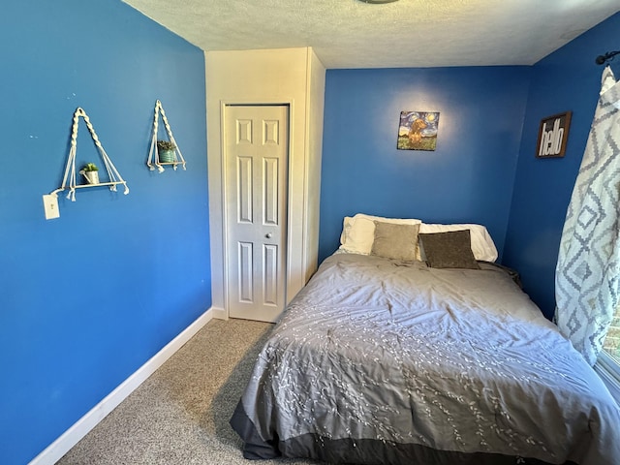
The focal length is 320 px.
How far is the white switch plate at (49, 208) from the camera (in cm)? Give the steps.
Edge pixels: (49, 193), (53, 219)
Real span: about 12.2 cm
Apparent span = sqrt((53 - 49)^2 + (219 - 193)^2) = 26 px
Distance = focal length * real span / apparent span = 320 * 12.2 / 26 = 150.2 cm
